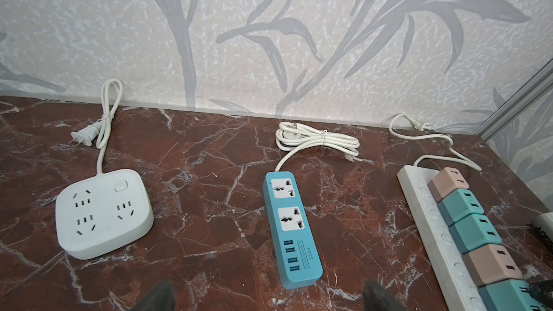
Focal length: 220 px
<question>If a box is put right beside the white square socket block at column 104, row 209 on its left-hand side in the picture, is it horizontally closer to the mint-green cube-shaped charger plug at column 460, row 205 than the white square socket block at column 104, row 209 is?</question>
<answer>no</answer>
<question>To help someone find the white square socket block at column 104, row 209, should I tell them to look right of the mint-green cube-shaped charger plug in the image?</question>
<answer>no</answer>
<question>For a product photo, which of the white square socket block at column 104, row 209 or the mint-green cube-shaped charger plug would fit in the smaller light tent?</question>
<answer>the mint-green cube-shaped charger plug</answer>
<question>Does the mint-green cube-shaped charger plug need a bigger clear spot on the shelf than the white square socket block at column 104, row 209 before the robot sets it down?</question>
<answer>no</answer>
